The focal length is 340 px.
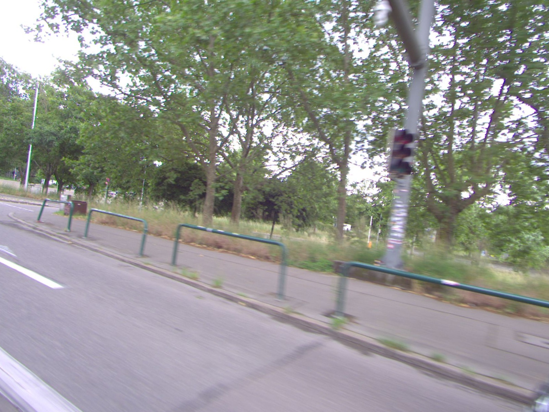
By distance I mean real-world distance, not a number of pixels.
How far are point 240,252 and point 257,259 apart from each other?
868mm

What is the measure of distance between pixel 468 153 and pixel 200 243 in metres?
8.66

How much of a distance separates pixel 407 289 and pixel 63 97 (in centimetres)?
4155

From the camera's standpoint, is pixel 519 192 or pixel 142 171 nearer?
pixel 519 192

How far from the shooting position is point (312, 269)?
8825mm

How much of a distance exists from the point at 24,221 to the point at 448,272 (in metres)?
14.3

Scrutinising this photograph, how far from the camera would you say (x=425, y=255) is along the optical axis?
8522mm

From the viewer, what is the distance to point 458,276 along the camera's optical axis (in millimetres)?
8249

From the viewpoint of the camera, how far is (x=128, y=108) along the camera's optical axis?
14.4 metres

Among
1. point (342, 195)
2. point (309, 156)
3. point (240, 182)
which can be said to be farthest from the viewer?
point (240, 182)

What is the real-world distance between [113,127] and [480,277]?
1577 centimetres

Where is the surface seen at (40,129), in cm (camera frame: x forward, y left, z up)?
(3381, 2230, 697)

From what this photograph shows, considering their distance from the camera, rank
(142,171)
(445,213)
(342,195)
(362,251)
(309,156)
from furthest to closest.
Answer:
(142,171) → (309,156) → (445,213) → (342,195) → (362,251)

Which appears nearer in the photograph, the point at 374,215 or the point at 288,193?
the point at 288,193

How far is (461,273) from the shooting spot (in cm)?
834

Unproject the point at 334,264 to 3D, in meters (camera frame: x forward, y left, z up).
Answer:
(8.77, -1.58, -1.49)

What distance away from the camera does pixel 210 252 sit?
404 inches

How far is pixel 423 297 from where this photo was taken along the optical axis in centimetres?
709

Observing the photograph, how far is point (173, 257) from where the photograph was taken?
7613mm

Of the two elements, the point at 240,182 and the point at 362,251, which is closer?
the point at 362,251

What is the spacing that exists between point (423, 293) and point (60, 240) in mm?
9711

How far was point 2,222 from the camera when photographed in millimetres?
12214

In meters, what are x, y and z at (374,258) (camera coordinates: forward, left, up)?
(9.14, -2.76, -1.38)
